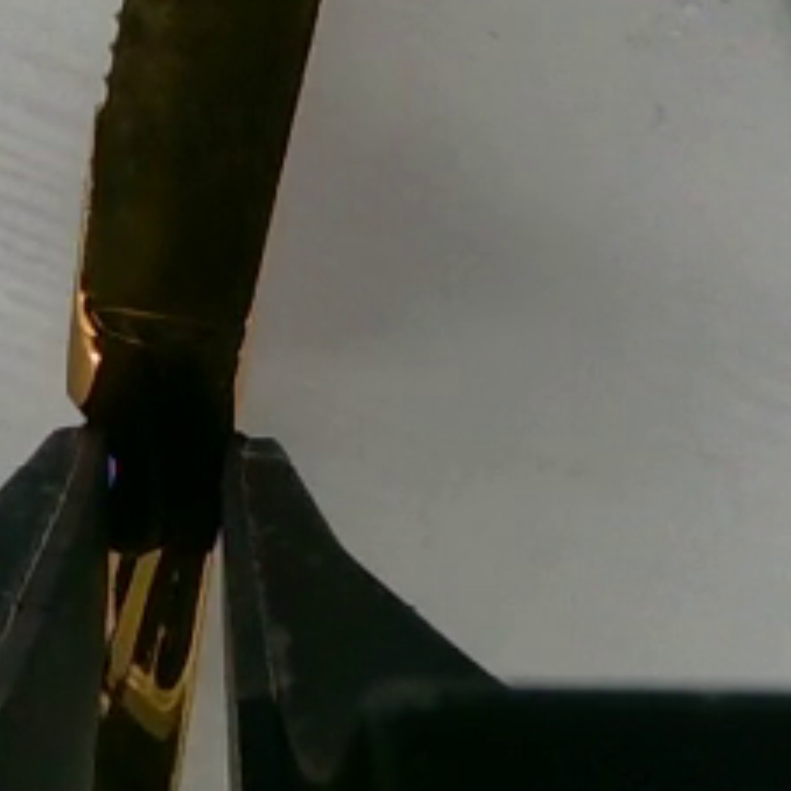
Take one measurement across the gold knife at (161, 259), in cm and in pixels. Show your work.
True span ≈ 1.8 cm
Endpoints: (82, 245), (257, 276)
Span in pixels = √((257 - 82)² + (276 - 245)²) = 178 px
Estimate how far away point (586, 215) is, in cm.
17.1
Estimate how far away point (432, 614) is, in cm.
19.3
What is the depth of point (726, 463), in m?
0.183
